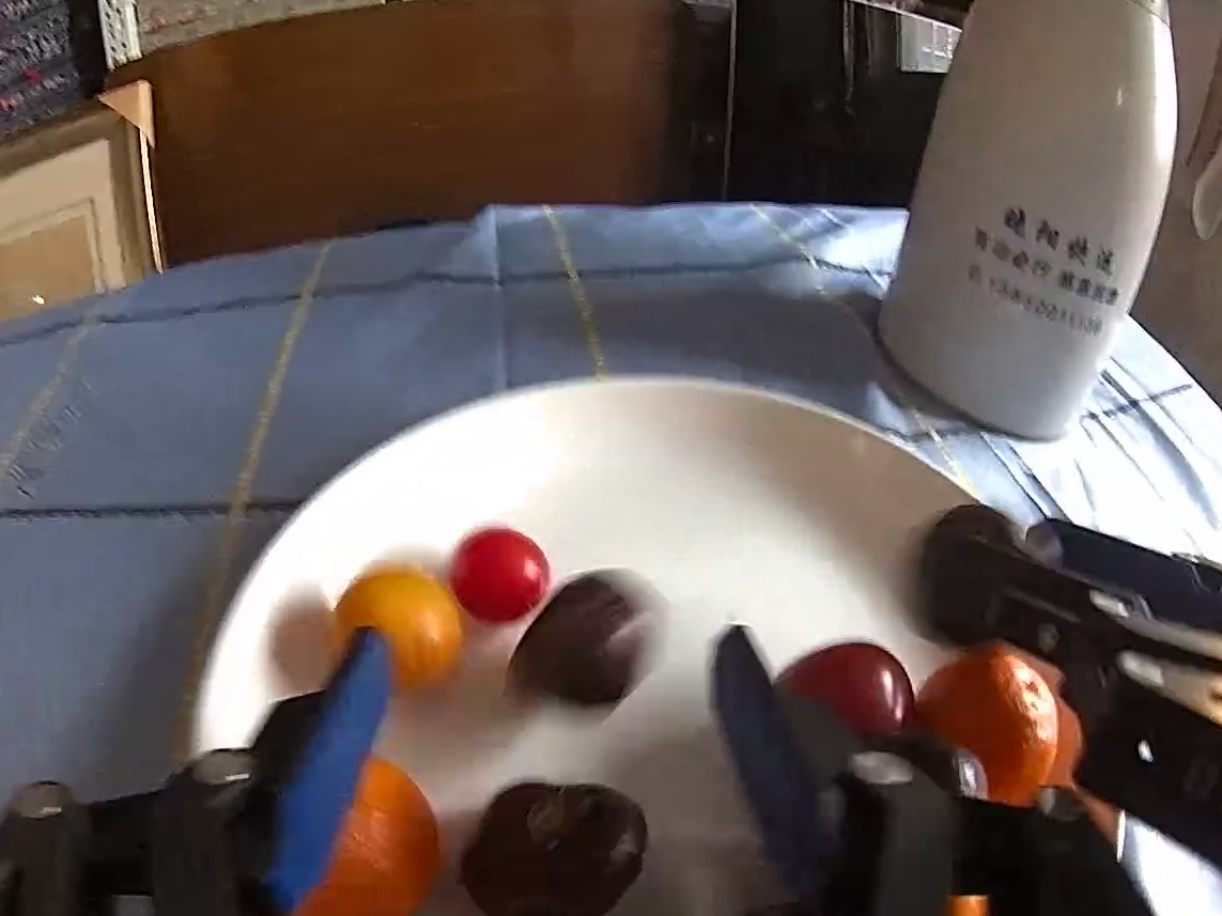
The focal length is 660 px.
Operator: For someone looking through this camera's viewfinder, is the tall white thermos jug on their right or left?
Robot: right
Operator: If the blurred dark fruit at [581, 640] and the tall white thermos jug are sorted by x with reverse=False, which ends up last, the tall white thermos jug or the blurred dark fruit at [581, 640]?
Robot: the tall white thermos jug
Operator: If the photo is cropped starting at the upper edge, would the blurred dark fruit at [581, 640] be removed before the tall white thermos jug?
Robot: no
